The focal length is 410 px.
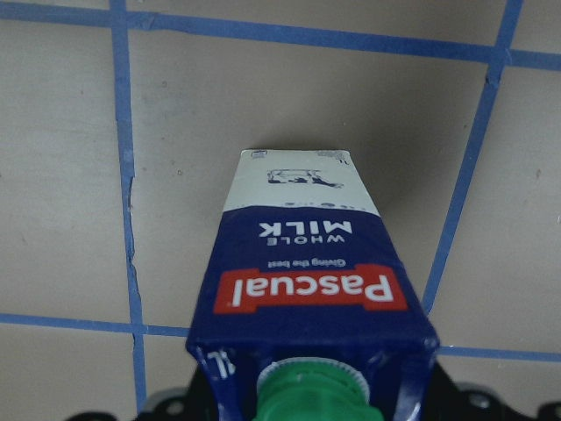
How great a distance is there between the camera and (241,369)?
0.380 feet

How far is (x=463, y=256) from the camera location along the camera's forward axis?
31.4cm

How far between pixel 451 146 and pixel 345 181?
10.9 centimetres

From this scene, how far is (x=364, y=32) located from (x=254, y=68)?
71 millimetres

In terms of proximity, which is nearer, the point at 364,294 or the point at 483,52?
the point at 364,294

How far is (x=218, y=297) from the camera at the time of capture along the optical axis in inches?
5.04

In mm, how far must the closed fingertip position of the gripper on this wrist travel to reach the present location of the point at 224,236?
60

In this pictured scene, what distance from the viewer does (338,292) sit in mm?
126

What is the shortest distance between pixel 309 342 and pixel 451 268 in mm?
242

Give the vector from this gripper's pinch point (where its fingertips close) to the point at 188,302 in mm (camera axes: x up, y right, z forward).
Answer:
(-18, -91, 174)

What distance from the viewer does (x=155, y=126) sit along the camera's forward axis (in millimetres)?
274

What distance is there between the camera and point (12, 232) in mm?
308

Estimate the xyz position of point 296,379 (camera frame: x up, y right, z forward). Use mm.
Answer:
(-47, 3, 110)

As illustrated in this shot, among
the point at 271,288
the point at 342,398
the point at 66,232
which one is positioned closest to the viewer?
the point at 342,398

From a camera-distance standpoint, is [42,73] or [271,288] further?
[42,73]

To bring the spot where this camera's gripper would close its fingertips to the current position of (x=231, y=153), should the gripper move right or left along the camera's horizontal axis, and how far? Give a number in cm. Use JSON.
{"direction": "left", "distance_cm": 4.8}

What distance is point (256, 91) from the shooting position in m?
0.264

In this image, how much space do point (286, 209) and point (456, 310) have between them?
0.750 ft

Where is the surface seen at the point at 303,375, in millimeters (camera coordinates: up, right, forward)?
(-46, 5, 110)

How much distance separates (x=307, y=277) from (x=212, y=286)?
3.1 centimetres

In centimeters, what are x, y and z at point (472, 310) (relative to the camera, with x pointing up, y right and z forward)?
(-8.5, 15.5, 33.5)

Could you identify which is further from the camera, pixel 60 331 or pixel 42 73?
pixel 60 331

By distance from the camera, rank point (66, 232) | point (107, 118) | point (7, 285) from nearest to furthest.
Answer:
point (107, 118) < point (66, 232) < point (7, 285)

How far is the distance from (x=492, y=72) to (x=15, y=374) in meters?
0.463

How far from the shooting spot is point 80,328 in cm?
34.6

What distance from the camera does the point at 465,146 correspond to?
27.8 cm

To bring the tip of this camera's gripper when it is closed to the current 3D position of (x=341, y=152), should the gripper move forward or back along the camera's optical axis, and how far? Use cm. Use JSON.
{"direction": "forward", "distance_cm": 11.6}
